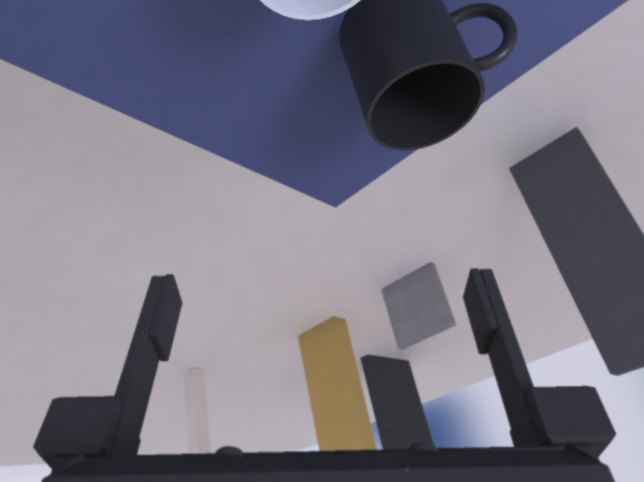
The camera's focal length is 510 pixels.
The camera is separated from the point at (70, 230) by 1.56 meters.
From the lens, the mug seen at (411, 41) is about 0.34 meters away.
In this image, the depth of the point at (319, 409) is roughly 2.51 meters.
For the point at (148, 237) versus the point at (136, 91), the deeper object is the point at (148, 237).
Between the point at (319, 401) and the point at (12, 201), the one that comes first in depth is the point at (12, 201).
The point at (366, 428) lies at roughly 2.36 meters from the camera.
